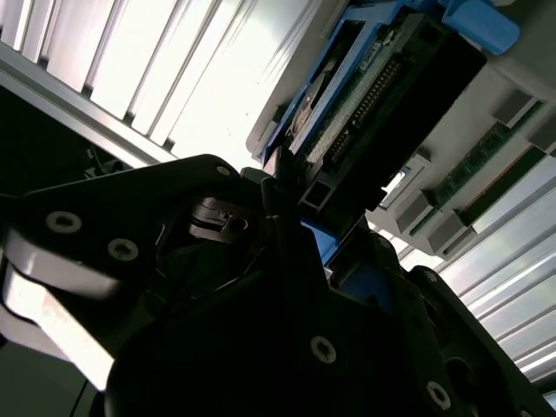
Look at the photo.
What distance separates the spot at (446, 381) from the camera? Answer in cm. No need to be exact. Say it as you would aloud. Seven centimetres.
Give the depth of the green memory stick seen at (486, 155) relative to the camera. Answer in cm. No need to be exact. Say it as you would aloud. Twenty-five centimetres.
What's the camera depth reading for the disk seen at (373, 87)? Answer in cm. No need to be exact. Say it as you would aloud. Eleven centimetres.
Given the spot at (396, 287) and the spot at (346, 243), return the one farther from the camera. The spot at (346, 243).
Depth reading at the spot at (135, 126)? Answer in cm. No need to be exact. Say it as you would aloud. Thirty centimetres.
How far off is the spot at (373, 137) from whoever took this picture? Answer in cm. No need to be exact. Say it as you would aloud. Eleven centimetres.
What is the distance between the camera and the spot at (85, 41)? Answer in cm. No need to be exact. Say it as you would aloud. Twenty-seven centimetres.
